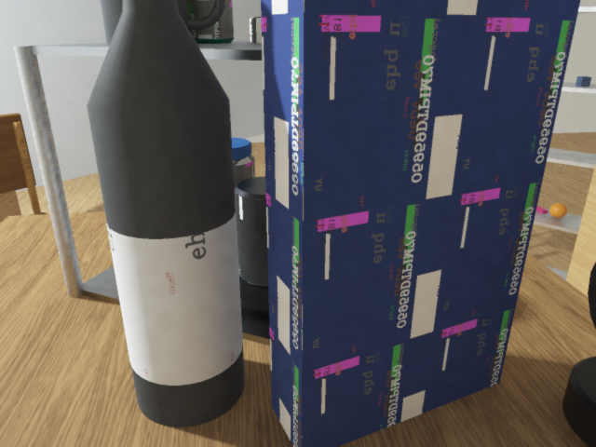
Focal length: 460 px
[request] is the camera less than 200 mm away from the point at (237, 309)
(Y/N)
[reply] N
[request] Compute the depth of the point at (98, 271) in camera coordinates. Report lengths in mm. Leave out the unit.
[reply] 573
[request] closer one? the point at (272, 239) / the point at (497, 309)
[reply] point at (272, 239)
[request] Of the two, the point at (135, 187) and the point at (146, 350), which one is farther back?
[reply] point at (146, 350)
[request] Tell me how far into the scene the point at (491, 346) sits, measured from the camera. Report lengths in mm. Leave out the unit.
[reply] 367
